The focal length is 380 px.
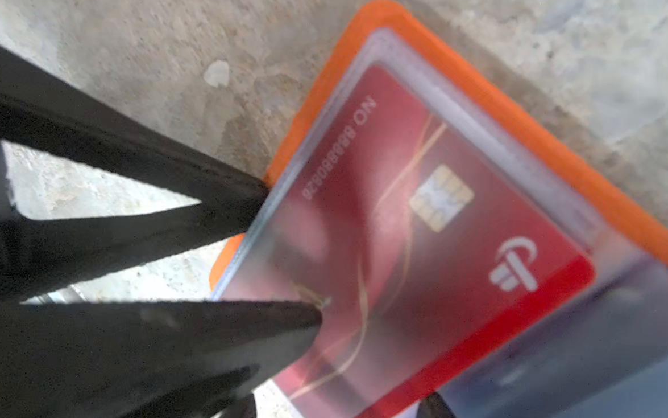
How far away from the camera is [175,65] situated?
110 millimetres

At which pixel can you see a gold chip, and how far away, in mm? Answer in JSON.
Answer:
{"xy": [441, 196], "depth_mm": 74}

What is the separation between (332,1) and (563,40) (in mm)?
47

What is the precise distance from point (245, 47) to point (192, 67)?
2.0 cm

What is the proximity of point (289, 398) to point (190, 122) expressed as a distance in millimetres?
81

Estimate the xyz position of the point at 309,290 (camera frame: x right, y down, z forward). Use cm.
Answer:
(-0.6, 1.9, 9.8)

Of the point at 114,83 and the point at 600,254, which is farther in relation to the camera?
the point at 114,83

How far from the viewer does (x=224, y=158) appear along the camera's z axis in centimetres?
11.3

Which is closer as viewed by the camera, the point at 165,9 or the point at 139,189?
the point at 165,9

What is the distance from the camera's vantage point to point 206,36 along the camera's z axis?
0.334 ft

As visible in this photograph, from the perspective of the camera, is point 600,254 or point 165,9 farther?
point 165,9

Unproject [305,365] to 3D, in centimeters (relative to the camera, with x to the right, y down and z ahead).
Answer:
(-0.8, 4.0, 10.6)

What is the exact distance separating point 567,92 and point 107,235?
108 mm

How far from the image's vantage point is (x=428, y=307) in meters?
0.08

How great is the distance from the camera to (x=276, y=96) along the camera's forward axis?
0.323 feet

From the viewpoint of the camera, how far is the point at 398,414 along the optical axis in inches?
3.75

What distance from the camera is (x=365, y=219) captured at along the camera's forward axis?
0.08 m

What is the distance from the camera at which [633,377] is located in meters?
0.07
